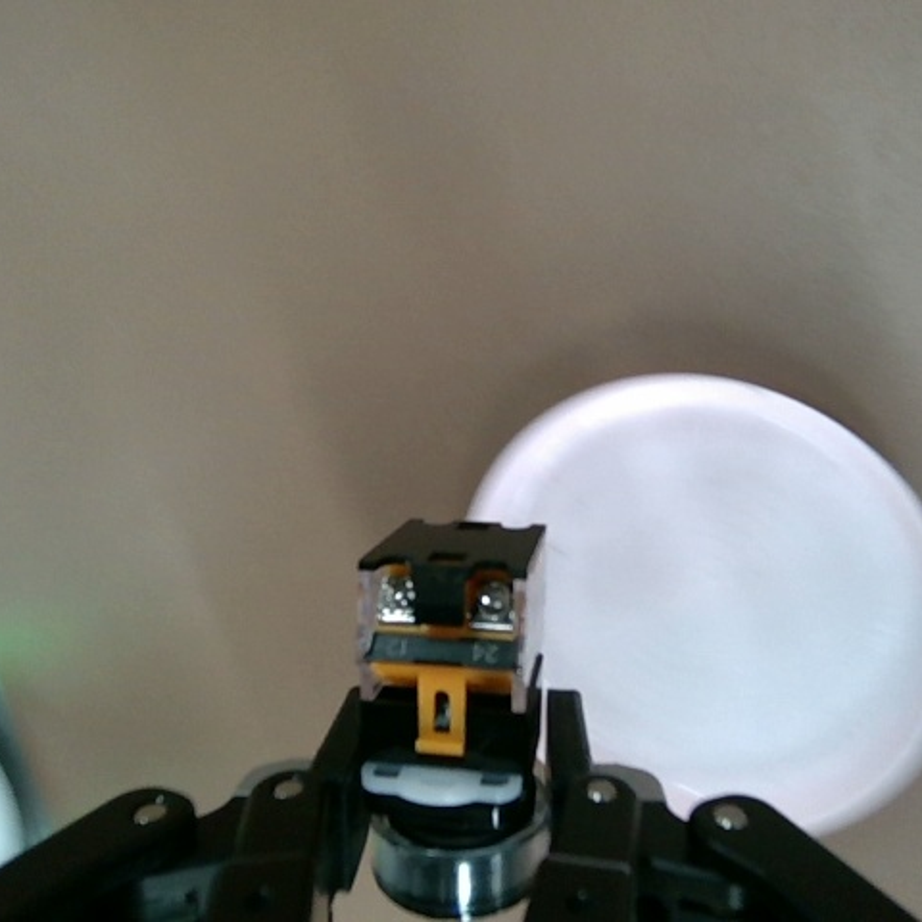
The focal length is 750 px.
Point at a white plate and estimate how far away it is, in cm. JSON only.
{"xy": [757, 615], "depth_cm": 28.2}
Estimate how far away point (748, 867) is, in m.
0.098
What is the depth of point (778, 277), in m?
0.262
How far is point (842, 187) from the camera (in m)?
0.249
